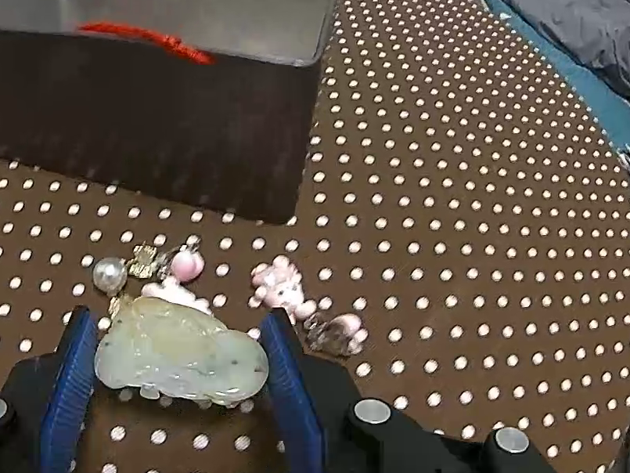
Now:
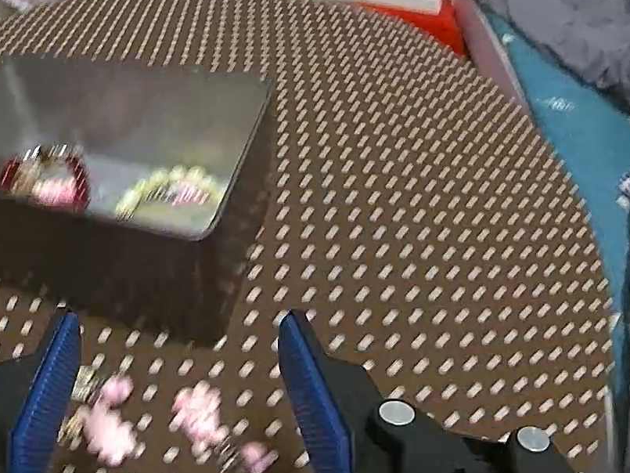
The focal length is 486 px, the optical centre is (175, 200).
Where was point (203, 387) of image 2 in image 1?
[282, 262]
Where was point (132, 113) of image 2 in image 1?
[185, 3]
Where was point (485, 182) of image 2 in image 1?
[518, 103]
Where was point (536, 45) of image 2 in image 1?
[533, 24]
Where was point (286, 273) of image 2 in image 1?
[348, 160]
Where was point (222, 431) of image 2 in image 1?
[308, 307]
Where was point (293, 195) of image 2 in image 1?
[343, 95]
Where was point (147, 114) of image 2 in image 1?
[201, 4]
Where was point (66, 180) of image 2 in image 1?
hidden
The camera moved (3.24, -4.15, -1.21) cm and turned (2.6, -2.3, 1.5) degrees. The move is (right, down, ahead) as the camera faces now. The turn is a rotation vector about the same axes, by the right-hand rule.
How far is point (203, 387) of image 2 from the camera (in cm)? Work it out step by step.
Same point in image 1: (282, 262)
Lens distortion: too large to triangulate
Estimated depth ≈ 16.6 cm
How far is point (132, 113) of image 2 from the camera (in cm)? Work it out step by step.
Same point in image 1: (185, 3)
Lens distortion: too large to triangulate
Estimated depth ≈ 23.4 cm
